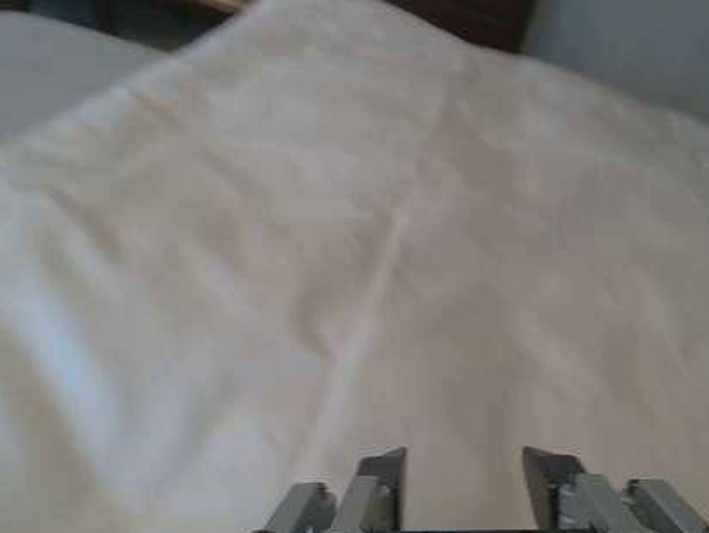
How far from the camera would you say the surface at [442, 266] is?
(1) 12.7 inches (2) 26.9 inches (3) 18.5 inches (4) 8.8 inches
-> (3) 18.5 inches
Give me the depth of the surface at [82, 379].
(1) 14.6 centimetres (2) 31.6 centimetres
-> (2) 31.6 centimetres
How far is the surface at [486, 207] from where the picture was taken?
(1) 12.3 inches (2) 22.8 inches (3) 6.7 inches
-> (2) 22.8 inches
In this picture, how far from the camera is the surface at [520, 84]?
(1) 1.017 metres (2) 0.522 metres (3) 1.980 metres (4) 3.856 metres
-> (1) 1.017 metres
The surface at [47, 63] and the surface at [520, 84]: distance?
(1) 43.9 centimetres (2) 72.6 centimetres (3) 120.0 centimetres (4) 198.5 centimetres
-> (2) 72.6 centimetres
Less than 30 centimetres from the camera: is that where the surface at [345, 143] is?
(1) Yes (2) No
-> (2) No
